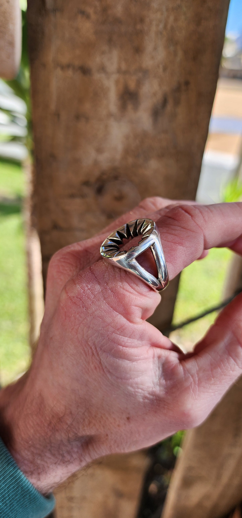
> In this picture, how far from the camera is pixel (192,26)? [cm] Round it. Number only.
16
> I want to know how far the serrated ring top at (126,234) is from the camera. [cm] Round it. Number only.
14
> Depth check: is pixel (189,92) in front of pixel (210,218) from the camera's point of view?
No
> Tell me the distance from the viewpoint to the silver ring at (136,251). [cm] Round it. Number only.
13
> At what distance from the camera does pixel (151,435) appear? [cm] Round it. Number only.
15
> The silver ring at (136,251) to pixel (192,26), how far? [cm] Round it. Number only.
9
